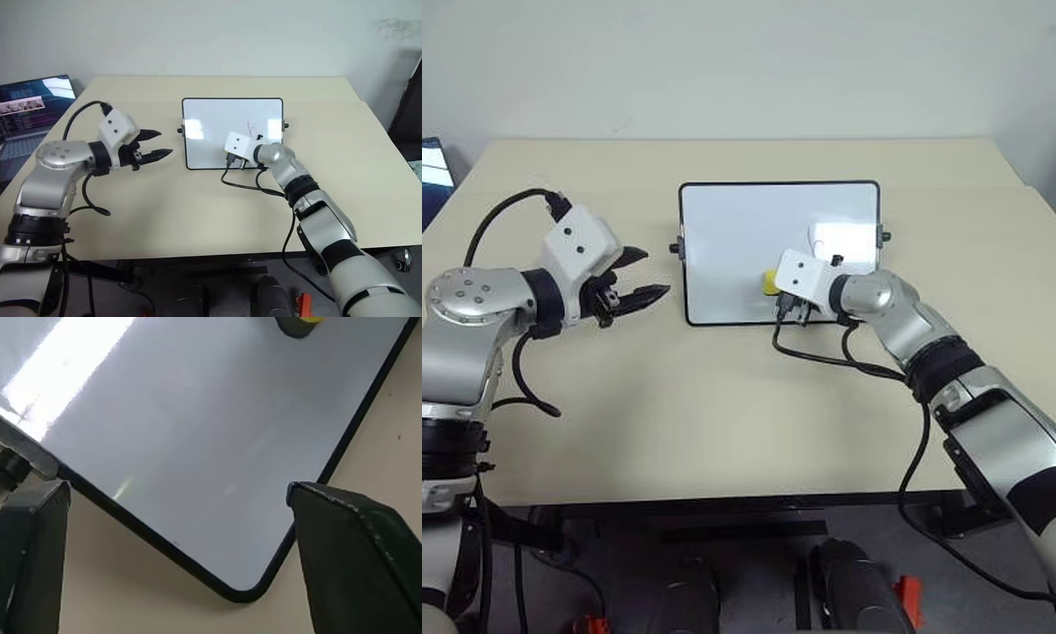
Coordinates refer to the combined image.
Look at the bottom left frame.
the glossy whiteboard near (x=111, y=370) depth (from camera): 0.20 m
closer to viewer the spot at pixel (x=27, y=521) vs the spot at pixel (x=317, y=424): the spot at pixel (x=27, y=521)
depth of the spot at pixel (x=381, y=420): 0.24 m
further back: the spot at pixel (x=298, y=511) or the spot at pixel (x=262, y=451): the spot at pixel (x=262, y=451)
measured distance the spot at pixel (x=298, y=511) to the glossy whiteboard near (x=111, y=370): 0.12 m
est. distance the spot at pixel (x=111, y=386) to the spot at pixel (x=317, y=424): 0.09 m
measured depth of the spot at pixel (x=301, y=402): 0.23 m
